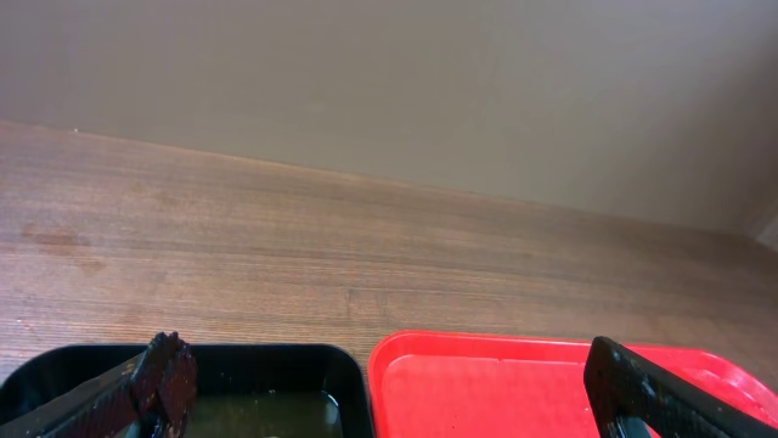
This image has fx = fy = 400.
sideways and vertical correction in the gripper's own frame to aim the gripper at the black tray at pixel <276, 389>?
7.6 centimetres left, 14.9 centimetres down.
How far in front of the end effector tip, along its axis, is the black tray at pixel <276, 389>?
11.8 centimetres.
